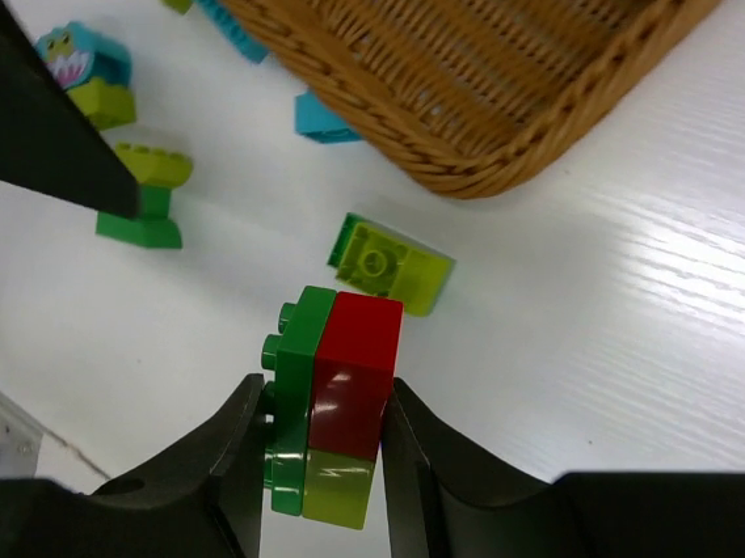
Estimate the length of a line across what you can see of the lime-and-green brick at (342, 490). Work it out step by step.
True span ≈ 1.8 cm
Edges: (304, 483), (368, 495)
Span in the image = √((368 − 304)² + (495 − 483)²) = 65 px
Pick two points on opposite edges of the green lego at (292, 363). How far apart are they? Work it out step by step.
True span ≈ 6.0 cm
Edges: (271, 496), (304, 289)
Span in the image = √((304 − 271)² + (496 − 289)²) = 210 px
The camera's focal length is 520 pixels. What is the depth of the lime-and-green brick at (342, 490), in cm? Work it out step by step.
Distance from the camera = focal length × true span / span in the image = 520 × 1.8 / 65 = 14.4 cm
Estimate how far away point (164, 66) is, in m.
0.339
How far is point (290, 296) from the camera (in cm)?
31.4
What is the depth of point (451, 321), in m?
0.272
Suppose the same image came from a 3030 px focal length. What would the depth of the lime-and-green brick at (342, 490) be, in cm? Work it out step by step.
Distance from the camera = focal length × true span / span in the image = 3030 × 1.8 / 65 = 83.9 cm
